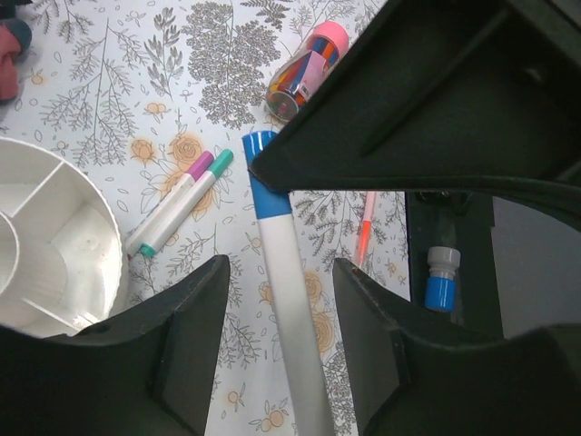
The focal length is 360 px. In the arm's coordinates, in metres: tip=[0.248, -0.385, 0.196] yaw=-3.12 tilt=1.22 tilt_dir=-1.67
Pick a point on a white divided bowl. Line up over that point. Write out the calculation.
White divided bowl: at (64, 263)
Going straight down, the gripper lands at: (280, 264)
Gap right in the picture ≈ -0.115 m
Gap up in the picture ≈ 0.019 m
Picture right, in the arm's axes = (cos(yaw), sin(yaw)) = (cos(-3.12), sin(-3.12)) = (-1.000, -0.022)
Picture up, in the arm's axes = (-sin(yaw), cos(yaw)) = (0.022, -1.000)
Move = gap right × picture right + gap up × picture up = -0.115 × (-1.000, -0.022) + 0.019 × (0.022, -1.000) = (0.115, -0.016) m
New position = tip + move = (0.248, -0.385) + (0.115, -0.016) = (0.363, -0.401) m
Distance to move = √(0.115² + (-0.016)²) = 0.116 m
Lined up before moving (within 0.02 m)? 0.116 ≥ 0.02, so no
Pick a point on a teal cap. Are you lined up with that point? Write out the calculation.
Teal cap: at (224, 158)
Going straight down, the gripper lands at: (280, 264)
Gap right in the picture ≈ -0.004 m
Gap up in the picture ≈ 0.131 m
Picture right, in the arm's axes = (cos(yaw), sin(yaw)) = (cos(-3.12), sin(-3.12)) = (-1.000, -0.022)
Picture up, in the arm's axes = (-sin(yaw), cos(yaw)) = (0.022, -1.000)
Move = gap right × picture right + gap up × picture up = -0.004 × (-1.000, -0.022) + 0.131 × (0.022, -1.000) = (0.007, -0.131) m
New position = tip + move = (0.248, -0.385) + (0.007, -0.131) = (0.255, -0.516) m
Distance to move = √(0.007² + (-0.131)²) = 0.131 m
Lined up (within 0.02 m)? 0.131 ≥ 0.02, so no
